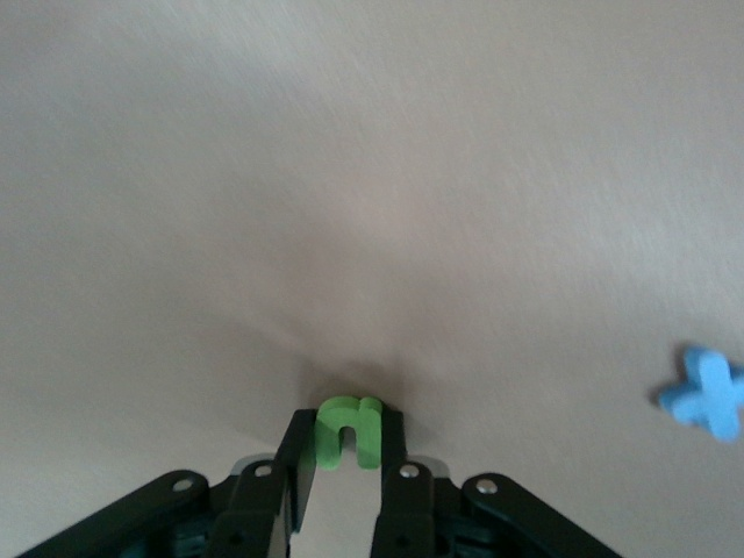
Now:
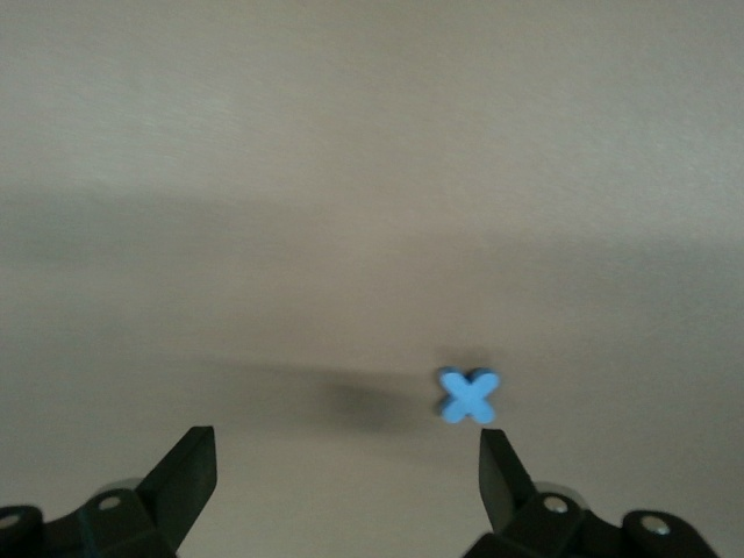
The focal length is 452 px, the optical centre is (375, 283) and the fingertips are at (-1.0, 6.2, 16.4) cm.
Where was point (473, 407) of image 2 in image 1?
[717, 416]
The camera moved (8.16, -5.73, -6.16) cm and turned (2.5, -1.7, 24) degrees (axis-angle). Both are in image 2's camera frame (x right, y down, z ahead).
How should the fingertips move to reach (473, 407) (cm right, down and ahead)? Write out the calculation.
Same point in image 1: (717, 416)
Lens distortion: small
Corrected for the turn = (717, 416) rotated by (-2.5, 1.7, -24) degrees = (770, 281)
Shift in x = 770 − 473 = 297 px
Pixels from centre = 770 − 375 = 395 px
Depth = (focal length × move right − pixels from centre × move ahead) ÷ shift = (452 × 8.16 − 395 × (-6.16)) ÷ 297 = (3688.32 − (-2433.2)) ÷ 297 = 6121.52 ÷ 297 = 20.6 cm
Right of the camera = (x − centre x) × depth ÷ focal length = (473 − 375) × 20.6 ÷ 452 = 4.5 cm
Down from the camera = (y − centre y) × depth ÷ focal length = (407 − 283) × 20.6 ÷ 452 = 5.7 cm
From the fingertips = (right, down, depth) − fingertips = (4.5, 5.7, 20.6) − (-1.0, 6.2, 16.4) = (5.5, -0.5, 4.2) cm
Would the fingertips close on that exact spot? no
